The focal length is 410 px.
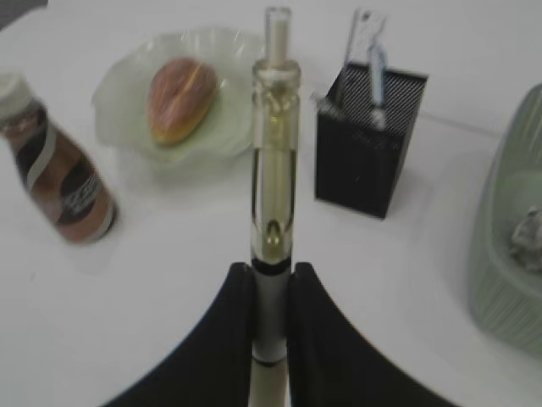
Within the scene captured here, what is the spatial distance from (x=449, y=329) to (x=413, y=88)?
0.20m

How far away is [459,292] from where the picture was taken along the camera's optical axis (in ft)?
1.13

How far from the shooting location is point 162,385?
6.4cm

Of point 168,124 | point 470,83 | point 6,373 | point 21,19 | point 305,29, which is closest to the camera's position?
point 6,373

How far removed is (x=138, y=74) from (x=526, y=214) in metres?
0.44

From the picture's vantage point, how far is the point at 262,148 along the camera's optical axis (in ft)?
0.32

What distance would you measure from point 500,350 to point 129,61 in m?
0.47

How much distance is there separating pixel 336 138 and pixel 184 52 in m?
0.28

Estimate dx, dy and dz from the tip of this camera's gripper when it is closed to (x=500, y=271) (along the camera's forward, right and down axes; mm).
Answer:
(137, 141, 26)

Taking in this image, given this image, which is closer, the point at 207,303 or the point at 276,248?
the point at 276,248

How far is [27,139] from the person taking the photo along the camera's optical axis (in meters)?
0.32

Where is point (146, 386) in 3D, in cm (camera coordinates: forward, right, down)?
(6.4, -1.9, 3.0)

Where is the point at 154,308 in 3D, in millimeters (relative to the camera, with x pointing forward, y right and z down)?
(363, -103, 105)

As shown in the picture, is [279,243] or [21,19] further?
[21,19]

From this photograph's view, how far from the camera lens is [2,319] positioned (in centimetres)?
37.2

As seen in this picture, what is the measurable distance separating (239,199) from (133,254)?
0.12 meters

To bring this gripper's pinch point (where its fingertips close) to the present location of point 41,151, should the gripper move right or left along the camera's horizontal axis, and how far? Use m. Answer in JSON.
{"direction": "left", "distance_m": 0.180}

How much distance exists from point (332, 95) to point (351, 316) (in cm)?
18.5

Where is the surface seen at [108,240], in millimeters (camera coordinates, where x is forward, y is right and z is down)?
(411, -161, 52)

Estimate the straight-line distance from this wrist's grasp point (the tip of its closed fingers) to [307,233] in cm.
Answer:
27.5

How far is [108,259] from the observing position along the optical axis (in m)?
0.40

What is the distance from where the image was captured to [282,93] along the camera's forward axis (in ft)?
0.31

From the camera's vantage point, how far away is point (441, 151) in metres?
0.44

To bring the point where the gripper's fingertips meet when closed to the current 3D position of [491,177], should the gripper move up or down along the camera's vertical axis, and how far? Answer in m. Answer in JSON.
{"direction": "up", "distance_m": 0.033}

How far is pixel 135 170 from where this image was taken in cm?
46.5

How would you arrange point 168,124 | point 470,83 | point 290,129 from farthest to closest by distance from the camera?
point 470,83 > point 168,124 > point 290,129

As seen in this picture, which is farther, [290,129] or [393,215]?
[393,215]
